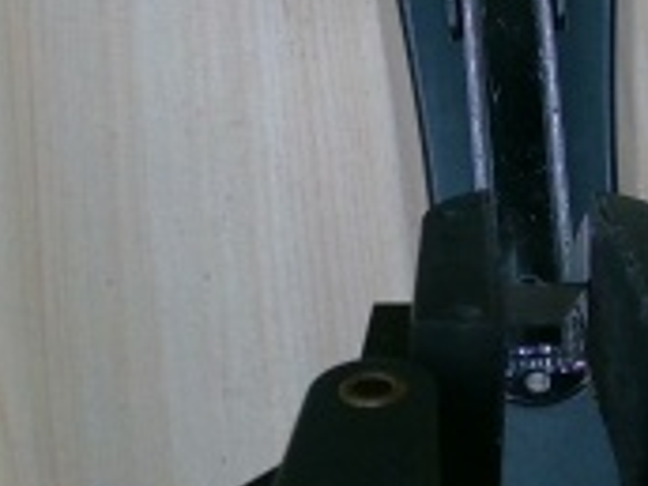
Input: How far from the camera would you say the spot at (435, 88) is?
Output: Measured from the camera, the spot at (435, 88) is 174 mm away.
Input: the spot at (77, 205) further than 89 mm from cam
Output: yep
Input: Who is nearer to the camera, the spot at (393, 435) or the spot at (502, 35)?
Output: Comparing how far the spot at (393, 435) and the spot at (502, 35) are from the camera, the nearer is the spot at (393, 435).
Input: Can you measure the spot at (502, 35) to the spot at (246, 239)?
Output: distance from the spot at (502, 35) to the spot at (246, 239) is roughly 80 mm
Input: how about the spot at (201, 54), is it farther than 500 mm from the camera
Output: nope
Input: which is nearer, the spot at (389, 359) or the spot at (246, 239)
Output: In the depth comparison of the spot at (389, 359) and the spot at (246, 239), the closer one is the spot at (389, 359).
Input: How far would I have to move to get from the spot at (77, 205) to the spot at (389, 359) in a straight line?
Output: As the crow flies, the spot at (77, 205) to the spot at (389, 359) is 150 mm.
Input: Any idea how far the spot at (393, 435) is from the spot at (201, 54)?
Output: From the spot at (393, 435) to the spot at (201, 54) it is 156 mm.
